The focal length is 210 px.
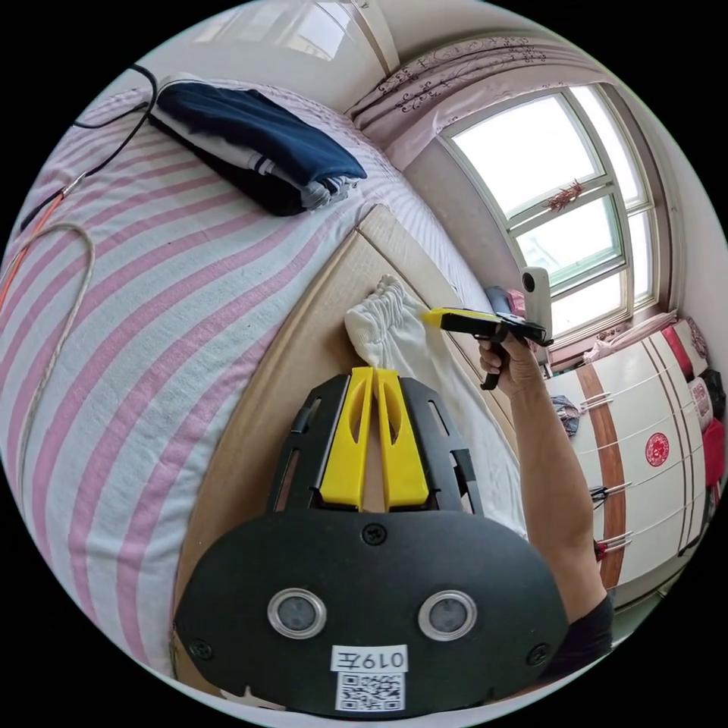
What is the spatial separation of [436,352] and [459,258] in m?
1.58

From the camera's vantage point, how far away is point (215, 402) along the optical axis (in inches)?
5.59

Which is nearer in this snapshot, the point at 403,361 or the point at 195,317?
the point at 195,317

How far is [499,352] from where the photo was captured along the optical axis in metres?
0.30

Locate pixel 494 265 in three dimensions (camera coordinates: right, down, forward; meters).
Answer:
(1.428, -1.166, 1.963)

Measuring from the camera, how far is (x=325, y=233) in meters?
0.33

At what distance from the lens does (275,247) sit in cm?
23.5

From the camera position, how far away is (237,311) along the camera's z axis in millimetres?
176

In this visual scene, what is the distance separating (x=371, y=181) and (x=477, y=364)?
32.66 inches

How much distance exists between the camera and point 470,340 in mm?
742

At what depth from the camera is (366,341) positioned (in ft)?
0.81

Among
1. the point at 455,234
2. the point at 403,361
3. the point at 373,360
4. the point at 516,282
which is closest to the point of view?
the point at 373,360

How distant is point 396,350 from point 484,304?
1760 mm

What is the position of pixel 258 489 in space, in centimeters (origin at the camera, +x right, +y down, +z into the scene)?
(-8.1, 8.9, 13.4)

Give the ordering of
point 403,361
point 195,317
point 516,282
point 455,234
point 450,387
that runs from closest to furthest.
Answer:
point 195,317
point 403,361
point 450,387
point 455,234
point 516,282

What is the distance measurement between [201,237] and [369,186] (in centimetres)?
73.9

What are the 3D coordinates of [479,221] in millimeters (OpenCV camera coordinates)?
(1120, -1480, 1635)

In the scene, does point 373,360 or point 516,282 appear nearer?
point 373,360

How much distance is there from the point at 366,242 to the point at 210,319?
354mm

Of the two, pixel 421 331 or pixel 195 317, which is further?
pixel 421 331

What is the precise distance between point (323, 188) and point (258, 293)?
0.608 feet

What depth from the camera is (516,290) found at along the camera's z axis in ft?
6.81

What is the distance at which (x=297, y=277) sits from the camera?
24.8cm
